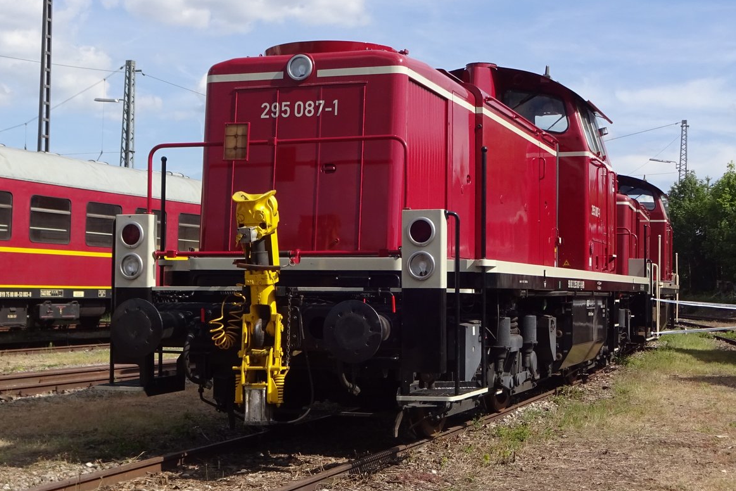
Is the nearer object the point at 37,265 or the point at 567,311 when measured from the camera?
the point at 567,311

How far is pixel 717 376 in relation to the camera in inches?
488

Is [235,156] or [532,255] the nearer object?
[235,156]

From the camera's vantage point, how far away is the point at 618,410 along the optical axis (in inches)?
351

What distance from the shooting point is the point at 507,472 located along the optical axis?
6.13 meters

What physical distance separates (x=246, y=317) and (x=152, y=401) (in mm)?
3807

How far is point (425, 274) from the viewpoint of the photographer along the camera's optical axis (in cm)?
562

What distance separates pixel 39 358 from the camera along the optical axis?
1360 centimetres

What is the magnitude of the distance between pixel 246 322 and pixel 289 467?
4.10 ft

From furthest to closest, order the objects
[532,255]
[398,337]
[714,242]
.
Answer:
[714,242] → [532,255] → [398,337]

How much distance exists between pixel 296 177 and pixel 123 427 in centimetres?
296

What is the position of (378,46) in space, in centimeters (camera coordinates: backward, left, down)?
(-685, -9, -172)

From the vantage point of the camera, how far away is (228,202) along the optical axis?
690cm

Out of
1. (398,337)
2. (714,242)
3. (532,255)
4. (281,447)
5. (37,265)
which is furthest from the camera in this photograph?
(714,242)

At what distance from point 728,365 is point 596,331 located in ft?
15.3

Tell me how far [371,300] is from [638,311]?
10.7 m

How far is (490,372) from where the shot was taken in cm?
723

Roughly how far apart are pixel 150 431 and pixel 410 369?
9.76ft

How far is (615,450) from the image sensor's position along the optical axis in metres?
6.91

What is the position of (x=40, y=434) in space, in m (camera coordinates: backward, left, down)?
(-7.19, 2.97, 1.72)

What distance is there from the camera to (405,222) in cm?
567

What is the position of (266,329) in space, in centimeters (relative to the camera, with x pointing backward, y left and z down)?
(-580, 74, 62)
